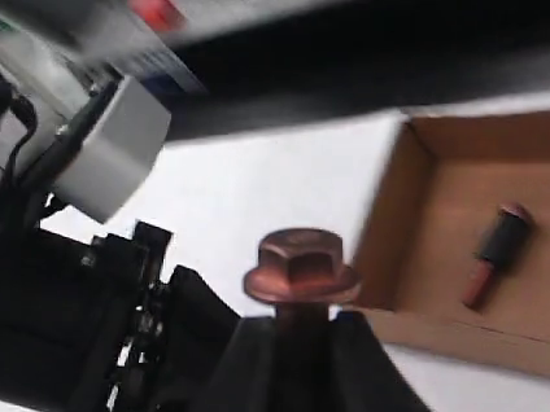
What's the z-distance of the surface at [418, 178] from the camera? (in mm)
About 513 millimeters from the camera.
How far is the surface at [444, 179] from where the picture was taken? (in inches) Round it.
21 inches from the camera.
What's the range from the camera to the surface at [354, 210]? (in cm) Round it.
58 centimeters.
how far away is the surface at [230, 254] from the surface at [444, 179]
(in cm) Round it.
Around 23 centimeters, point to point.
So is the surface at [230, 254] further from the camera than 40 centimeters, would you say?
Yes.
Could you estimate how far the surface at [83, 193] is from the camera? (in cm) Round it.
I'd estimate 22 centimeters.
